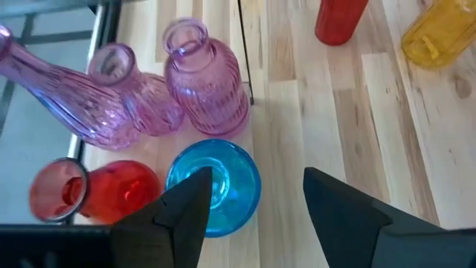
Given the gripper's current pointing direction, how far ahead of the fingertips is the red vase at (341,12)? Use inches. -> 8.4 in.
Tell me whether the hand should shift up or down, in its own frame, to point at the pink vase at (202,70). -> Up.
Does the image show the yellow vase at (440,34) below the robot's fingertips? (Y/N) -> N.
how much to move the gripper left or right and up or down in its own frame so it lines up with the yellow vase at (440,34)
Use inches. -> 8.3 in to the right and 2.8 in up.
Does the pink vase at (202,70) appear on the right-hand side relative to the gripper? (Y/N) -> N.
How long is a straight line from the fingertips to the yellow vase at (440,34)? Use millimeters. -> 292 mm.
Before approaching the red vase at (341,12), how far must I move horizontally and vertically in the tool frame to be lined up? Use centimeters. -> 10.7 cm to the right and 9.6 cm up.
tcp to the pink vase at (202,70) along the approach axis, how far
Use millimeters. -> 77 mm.
